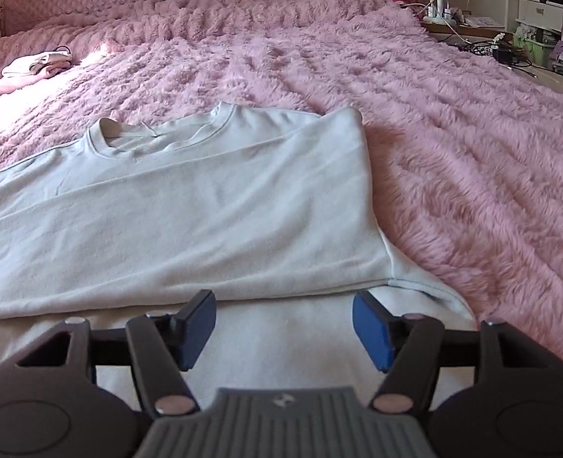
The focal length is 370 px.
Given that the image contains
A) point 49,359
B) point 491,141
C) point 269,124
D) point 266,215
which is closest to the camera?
point 49,359

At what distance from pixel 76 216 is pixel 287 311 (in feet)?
0.661

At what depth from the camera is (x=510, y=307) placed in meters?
0.180

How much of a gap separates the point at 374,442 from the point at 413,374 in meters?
0.022

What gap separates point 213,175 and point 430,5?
137.1 centimetres

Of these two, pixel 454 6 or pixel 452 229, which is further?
pixel 454 6

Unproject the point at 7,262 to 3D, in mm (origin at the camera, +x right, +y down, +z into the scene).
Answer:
(-220, 30, 238)

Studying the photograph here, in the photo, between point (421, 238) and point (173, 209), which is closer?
point (421, 238)

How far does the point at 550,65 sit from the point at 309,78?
200.9cm

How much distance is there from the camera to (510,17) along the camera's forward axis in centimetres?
189.6

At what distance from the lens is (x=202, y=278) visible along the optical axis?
0.216 metres

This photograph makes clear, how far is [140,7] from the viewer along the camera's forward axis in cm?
148.2

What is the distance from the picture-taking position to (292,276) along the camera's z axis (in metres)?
0.204

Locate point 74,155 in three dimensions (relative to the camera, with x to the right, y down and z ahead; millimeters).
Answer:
(-249, -85, 391)

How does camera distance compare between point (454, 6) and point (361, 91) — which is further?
point (454, 6)

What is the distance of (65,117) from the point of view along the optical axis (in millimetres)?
563

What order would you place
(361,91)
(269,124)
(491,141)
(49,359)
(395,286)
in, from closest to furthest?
(49,359) < (395,286) < (491,141) < (269,124) < (361,91)

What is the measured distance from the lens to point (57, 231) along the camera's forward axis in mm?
265

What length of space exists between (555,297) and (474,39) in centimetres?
128.7

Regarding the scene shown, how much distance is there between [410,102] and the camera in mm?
457

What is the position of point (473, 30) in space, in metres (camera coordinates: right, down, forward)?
(0.714, -0.725, 1.098)

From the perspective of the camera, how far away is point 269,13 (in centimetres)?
130.7

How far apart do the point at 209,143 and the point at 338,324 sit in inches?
9.70
